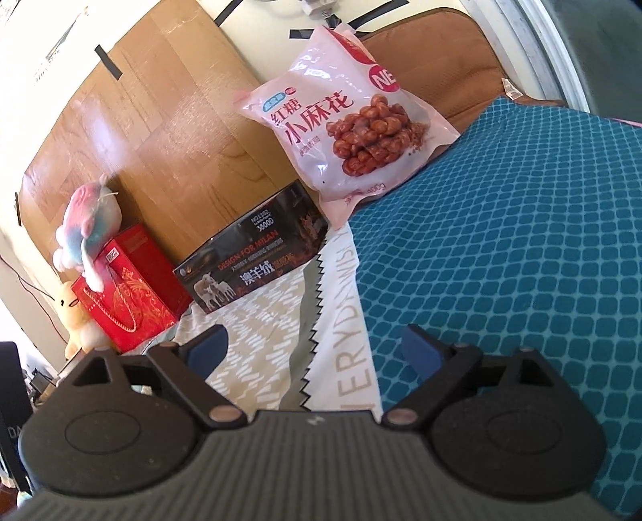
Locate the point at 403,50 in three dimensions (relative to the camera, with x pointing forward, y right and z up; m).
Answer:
(0.387, 0.147, 0.338)

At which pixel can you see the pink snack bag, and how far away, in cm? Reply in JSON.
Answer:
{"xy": [345, 132], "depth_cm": 33.2}

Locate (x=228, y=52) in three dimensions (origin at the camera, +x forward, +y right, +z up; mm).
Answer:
(397, -140, 340)

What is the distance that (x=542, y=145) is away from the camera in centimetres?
19.9

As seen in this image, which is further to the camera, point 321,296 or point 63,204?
point 63,204

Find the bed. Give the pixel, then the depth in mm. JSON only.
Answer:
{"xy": [521, 281], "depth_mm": 127}

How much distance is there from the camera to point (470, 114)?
16.02 inches

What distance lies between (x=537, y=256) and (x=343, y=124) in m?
0.268

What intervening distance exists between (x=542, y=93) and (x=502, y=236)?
0.455 m

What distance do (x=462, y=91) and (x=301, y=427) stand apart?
21.07 inches

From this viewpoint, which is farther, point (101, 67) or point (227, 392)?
point (101, 67)

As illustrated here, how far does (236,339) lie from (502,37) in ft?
2.061

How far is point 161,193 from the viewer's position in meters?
0.510

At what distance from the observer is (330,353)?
174 mm

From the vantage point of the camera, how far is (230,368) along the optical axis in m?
0.241

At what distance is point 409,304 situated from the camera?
177mm

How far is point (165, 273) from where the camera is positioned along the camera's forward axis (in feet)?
1.757

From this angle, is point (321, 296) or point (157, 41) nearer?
point (321, 296)

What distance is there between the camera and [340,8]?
0.373 meters
